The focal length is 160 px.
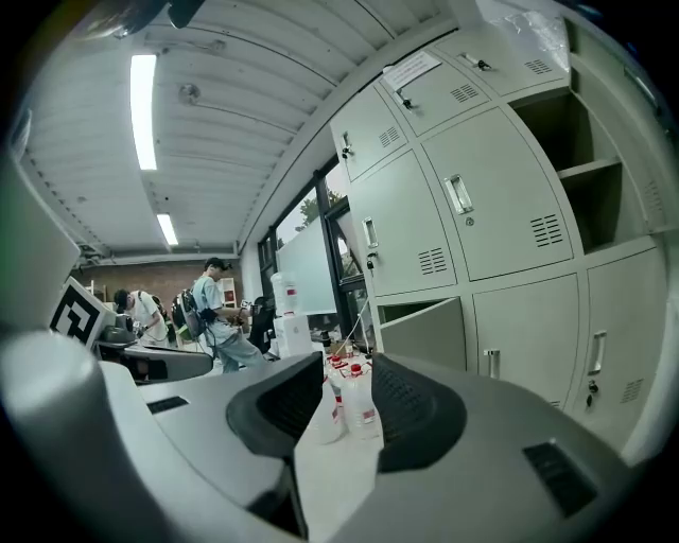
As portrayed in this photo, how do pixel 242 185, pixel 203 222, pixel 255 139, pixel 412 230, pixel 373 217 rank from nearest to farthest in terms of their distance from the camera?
pixel 412 230, pixel 373 217, pixel 255 139, pixel 242 185, pixel 203 222

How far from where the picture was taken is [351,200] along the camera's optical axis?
594mm

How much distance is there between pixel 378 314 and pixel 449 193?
42.9 cm

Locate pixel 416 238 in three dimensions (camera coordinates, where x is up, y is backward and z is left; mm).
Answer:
(109, -430, -214)

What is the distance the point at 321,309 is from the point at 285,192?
189.0 cm

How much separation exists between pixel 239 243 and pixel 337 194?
3.506 m

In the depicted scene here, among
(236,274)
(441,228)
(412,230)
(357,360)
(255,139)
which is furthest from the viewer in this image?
(236,274)

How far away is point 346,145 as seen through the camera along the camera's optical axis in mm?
592

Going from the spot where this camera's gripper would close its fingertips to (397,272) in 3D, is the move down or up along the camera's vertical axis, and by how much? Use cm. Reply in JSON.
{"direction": "up", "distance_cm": 6.5}

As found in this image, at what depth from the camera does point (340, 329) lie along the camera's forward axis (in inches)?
68.76

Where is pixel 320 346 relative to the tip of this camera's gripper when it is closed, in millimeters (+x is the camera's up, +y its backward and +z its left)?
(-821, -1788, 253)

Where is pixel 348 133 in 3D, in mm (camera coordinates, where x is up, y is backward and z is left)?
(637, -575, -30)

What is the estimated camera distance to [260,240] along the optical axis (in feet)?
12.321

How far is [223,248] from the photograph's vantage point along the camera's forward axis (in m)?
3.817

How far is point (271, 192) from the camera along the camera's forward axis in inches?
89.46

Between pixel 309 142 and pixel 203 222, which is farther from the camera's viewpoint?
pixel 203 222

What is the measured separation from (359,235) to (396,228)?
0.151 metres

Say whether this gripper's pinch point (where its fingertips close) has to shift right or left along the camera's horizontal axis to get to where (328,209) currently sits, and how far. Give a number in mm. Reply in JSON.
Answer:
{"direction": "left", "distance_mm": 151}

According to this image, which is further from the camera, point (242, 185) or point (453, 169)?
point (242, 185)

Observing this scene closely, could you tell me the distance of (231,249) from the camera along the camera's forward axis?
3.957 m

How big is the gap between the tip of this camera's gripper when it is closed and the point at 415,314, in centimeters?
23.8

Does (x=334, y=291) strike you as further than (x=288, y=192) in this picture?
No

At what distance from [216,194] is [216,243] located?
2.090m

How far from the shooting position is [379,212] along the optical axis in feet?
1.680

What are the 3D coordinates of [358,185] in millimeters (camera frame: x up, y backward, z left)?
(350, -567, -62)

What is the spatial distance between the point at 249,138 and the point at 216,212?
182.5 centimetres

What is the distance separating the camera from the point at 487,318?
303 millimetres
